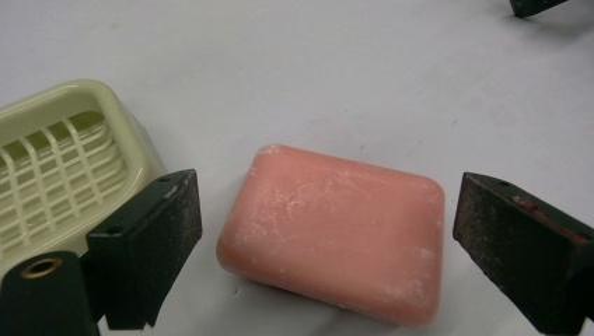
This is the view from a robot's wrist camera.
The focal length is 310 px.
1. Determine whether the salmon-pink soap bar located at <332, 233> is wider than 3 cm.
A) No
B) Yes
B)
